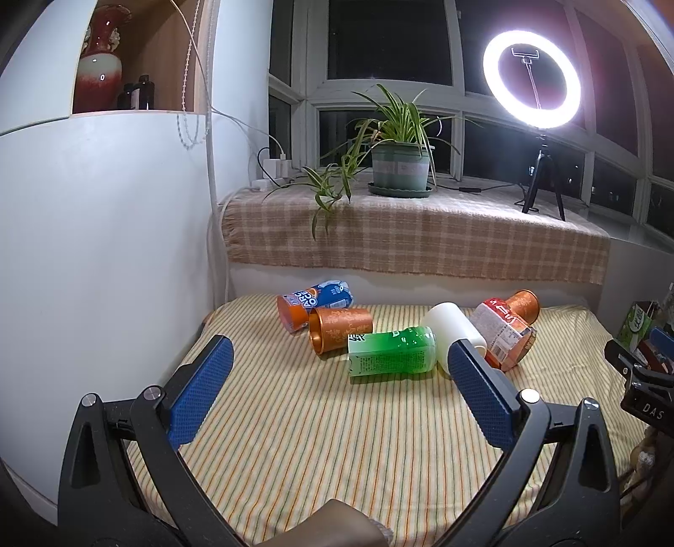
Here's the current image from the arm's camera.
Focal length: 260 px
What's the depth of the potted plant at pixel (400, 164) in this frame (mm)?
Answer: 496 mm.
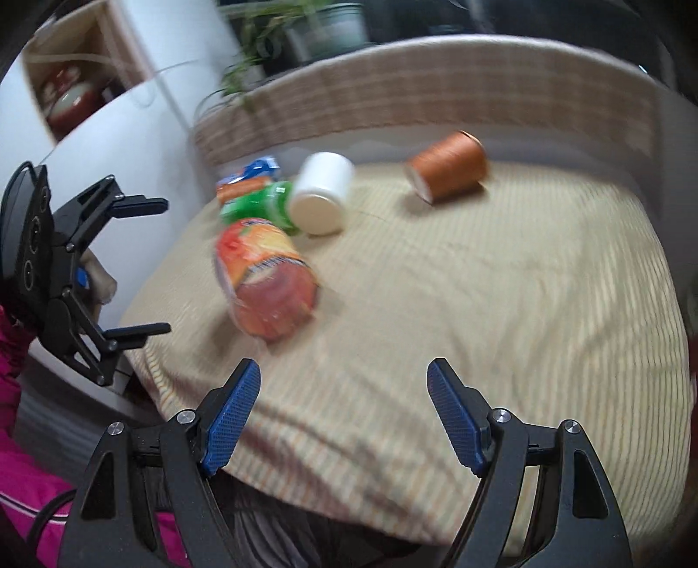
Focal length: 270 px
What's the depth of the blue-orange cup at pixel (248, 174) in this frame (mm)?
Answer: 442 mm.
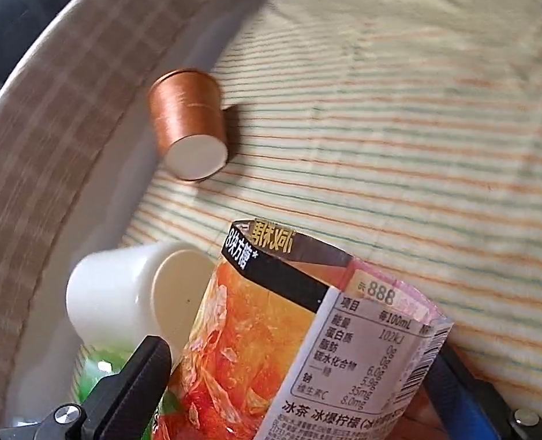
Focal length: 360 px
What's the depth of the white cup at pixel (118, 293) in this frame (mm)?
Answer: 180 mm.
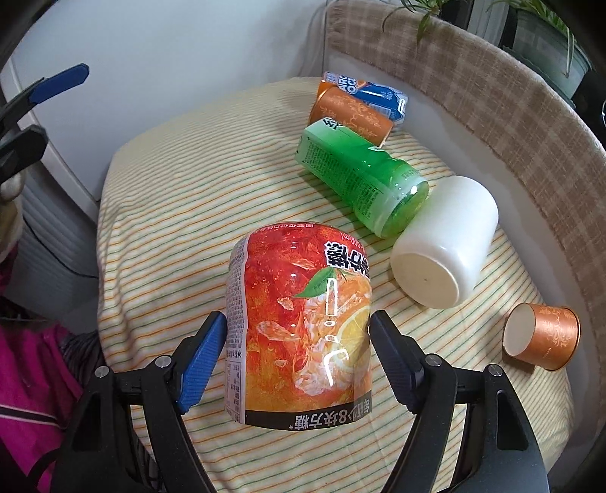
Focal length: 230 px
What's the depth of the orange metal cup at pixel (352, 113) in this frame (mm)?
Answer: 211 mm.
